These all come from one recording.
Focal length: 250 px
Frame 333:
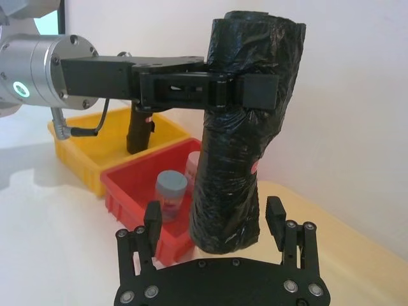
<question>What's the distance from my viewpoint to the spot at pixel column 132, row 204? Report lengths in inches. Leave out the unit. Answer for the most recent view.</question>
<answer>14.3</answer>
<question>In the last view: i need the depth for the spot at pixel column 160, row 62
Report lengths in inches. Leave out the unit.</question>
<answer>6.1</answer>
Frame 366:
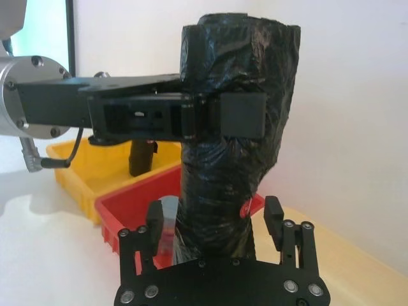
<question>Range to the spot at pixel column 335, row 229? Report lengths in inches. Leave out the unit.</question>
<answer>18.0</answer>
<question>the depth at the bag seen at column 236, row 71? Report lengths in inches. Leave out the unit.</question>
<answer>4.1</answer>
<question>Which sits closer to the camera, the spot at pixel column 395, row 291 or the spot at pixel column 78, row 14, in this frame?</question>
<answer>spot at pixel column 395, row 291</answer>
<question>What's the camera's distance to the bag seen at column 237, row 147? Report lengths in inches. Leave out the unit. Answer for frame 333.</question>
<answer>6.2</answer>
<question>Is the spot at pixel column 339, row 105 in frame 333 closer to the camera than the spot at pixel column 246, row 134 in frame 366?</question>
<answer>no</answer>
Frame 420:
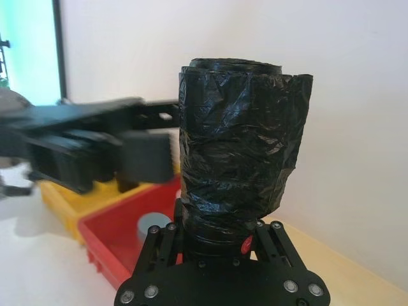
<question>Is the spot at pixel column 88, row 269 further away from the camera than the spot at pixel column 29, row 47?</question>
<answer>no</answer>
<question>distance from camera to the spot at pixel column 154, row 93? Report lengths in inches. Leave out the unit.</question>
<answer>25.2</answer>
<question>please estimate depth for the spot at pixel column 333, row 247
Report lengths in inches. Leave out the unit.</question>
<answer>17.5</answer>
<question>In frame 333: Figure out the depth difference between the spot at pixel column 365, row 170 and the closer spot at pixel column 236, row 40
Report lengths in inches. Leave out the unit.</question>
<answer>12.0</answer>
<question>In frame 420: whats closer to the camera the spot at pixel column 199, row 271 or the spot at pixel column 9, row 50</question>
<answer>spot at pixel column 199, row 271</answer>
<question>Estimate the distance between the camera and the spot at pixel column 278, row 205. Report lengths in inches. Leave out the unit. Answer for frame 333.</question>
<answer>6.4</answer>
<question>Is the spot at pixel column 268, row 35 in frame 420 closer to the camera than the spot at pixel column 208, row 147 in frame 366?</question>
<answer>no</answer>
